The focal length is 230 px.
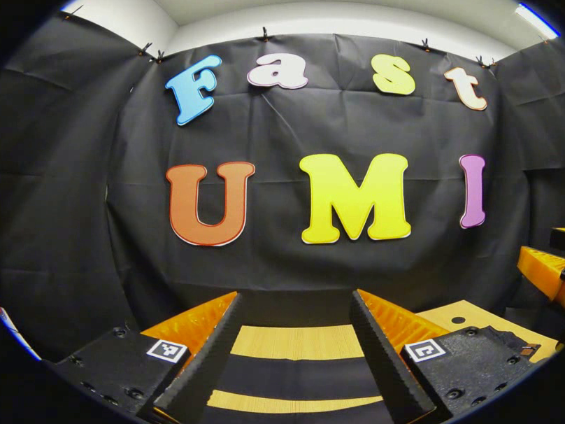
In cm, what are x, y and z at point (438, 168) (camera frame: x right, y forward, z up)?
(50.3, 58.7, 16.0)

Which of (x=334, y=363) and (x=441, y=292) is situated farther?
(x=441, y=292)

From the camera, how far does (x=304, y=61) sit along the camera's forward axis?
60.8 centimetres

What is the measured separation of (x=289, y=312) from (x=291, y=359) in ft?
0.603

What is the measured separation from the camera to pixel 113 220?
2.137 ft

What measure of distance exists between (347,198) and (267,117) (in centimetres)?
37.0

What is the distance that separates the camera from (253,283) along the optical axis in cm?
62.6

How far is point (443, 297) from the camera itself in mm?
583

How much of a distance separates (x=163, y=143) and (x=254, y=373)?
0.835 metres

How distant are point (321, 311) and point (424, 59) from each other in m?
1.182

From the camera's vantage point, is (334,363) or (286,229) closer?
(334,363)

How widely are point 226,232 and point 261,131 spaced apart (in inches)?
14.07

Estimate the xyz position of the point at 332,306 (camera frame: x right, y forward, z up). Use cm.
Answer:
(14.7, 61.5, -33.0)

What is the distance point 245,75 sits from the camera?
0.632m

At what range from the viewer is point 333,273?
606 mm

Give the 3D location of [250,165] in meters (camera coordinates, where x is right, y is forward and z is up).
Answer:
(-0.095, 0.637, 0.154)

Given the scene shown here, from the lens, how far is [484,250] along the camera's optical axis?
536 millimetres

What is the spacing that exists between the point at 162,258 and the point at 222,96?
2.109ft

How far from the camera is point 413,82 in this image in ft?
1.916

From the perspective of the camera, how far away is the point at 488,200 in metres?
0.529
